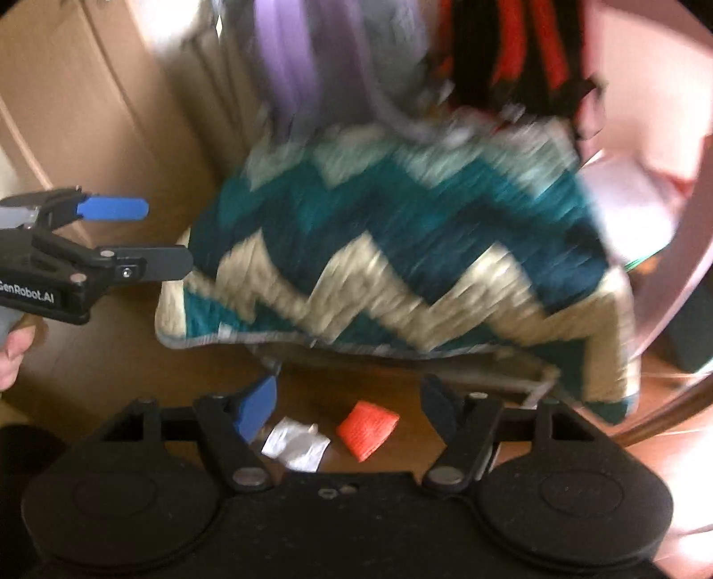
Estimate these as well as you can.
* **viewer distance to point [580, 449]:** 0.06 meters
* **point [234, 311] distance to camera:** 0.52 meters
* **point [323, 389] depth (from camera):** 0.71 meters
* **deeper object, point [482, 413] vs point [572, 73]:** point [572, 73]
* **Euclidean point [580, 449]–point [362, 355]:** 0.56 meters
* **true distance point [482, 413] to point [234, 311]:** 0.49 meters
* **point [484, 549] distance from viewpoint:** 0.04 meters
